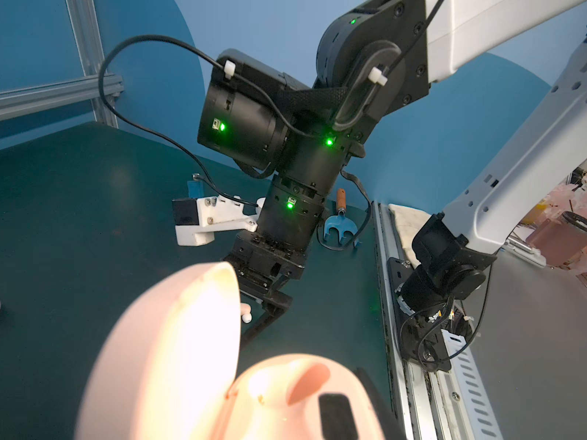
The distance from the camera to the point at x=494, y=161 is 11 inches.
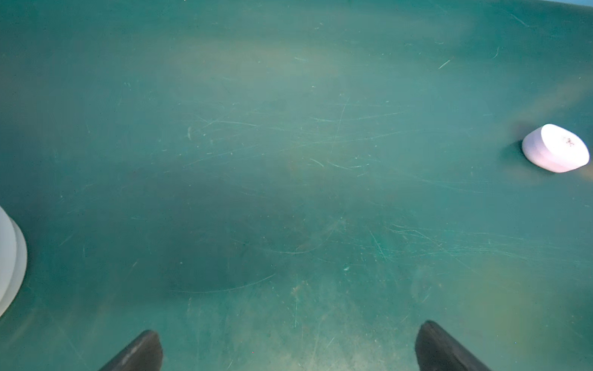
The distance from the camera to the point at x=556, y=216 is 11 inches.
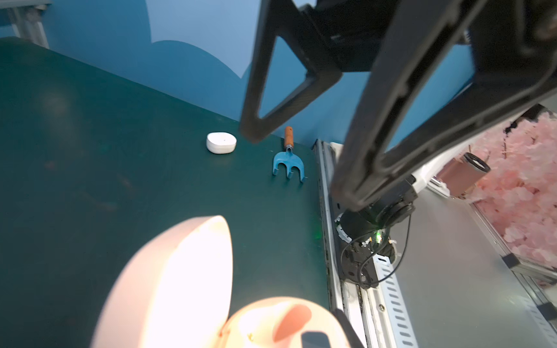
The distance from the camera to the point at x=379, y=241 is 15 inches.
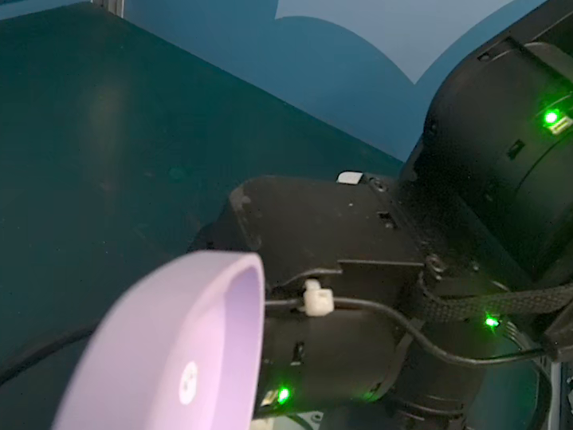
The distance from the camera to the point at x=47, y=135 is 22 inches.
